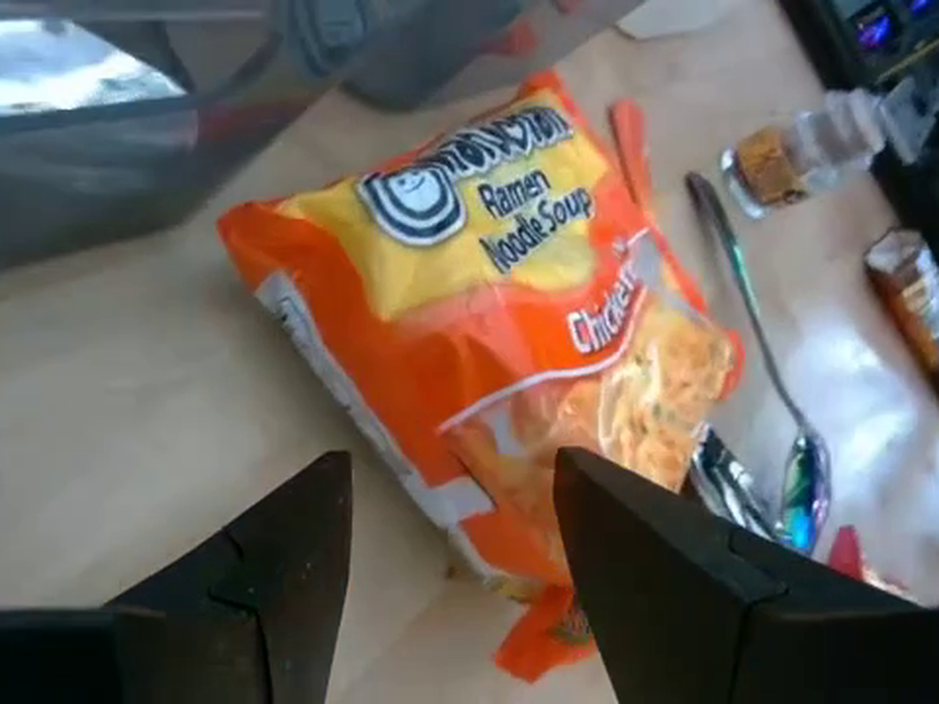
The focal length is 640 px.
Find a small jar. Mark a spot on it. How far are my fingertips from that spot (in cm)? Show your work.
Where the fingertips would meet: at (449, 469), depth ~ 11.0 cm
Small jar: at (791, 163), depth ~ 28.8 cm
Ahead = object depth - fingertip depth = 28.8 - 11.0 = 17.8 cm
Right of the fingertips ~ 17.4 cm
Down from the fingertips ~ -10.9 cm
Straight-line distance = sqrt(ahead**2 + right**2 + down**2) = sqrt(17.8**2 + 17.4**2 + (-10.9)**2) = 27.2 cm
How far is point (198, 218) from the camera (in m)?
0.131
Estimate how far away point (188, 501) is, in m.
0.113
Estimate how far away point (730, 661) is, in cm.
6.0
